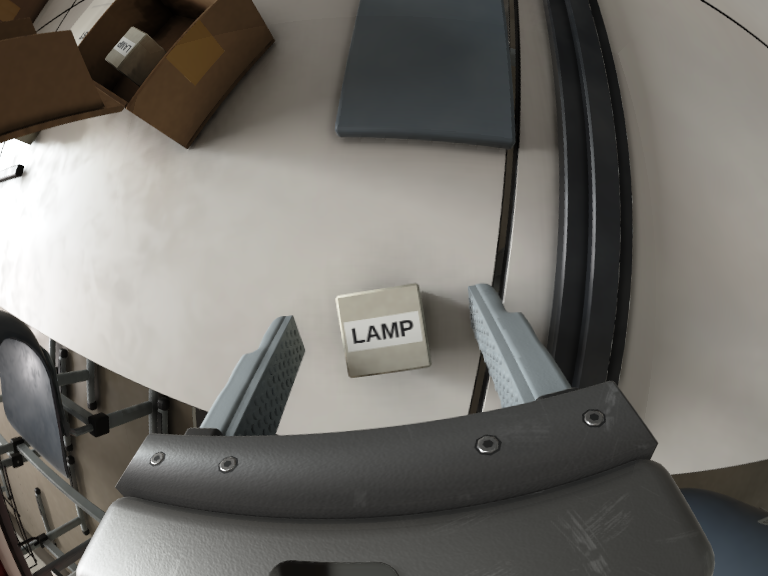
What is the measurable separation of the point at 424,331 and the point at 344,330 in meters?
0.032

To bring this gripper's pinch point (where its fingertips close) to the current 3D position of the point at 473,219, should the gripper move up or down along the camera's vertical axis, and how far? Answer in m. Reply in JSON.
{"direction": "up", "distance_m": 0.054}

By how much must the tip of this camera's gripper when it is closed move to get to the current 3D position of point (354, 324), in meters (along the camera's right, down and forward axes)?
(-0.011, 0.000, -0.015)

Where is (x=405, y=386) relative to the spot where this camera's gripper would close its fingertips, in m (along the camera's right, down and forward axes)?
(0.013, 0.042, 0.041)

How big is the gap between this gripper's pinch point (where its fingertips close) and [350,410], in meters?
0.075

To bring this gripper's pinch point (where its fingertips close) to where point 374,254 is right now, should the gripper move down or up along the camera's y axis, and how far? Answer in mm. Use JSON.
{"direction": "up", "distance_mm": 34}

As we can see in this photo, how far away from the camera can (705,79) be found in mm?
177

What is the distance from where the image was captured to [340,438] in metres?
0.063

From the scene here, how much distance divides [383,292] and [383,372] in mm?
32

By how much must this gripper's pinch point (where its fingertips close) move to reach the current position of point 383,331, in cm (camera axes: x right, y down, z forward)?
(0.1, 0.3, -1.6)

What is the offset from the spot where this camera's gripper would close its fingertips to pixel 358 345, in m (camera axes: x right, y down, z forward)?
(-0.009, 0.009, -0.016)

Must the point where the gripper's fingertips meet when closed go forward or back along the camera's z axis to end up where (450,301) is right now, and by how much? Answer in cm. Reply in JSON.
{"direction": "forward", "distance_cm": 4.1}

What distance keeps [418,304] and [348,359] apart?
3.6cm

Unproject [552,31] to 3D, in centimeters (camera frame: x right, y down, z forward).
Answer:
(12.3, -18.8, 18.3)

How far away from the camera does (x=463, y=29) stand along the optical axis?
0.188 m

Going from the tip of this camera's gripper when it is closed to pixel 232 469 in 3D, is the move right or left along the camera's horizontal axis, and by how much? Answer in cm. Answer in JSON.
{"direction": "left", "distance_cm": 2.9}

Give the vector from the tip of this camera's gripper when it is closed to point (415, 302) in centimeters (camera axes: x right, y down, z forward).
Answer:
(1.3, -0.9, -1.7)

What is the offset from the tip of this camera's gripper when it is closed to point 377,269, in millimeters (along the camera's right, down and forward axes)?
(-3, -25, 46)

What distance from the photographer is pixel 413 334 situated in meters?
0.134

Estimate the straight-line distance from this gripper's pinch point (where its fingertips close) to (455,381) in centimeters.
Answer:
6.9
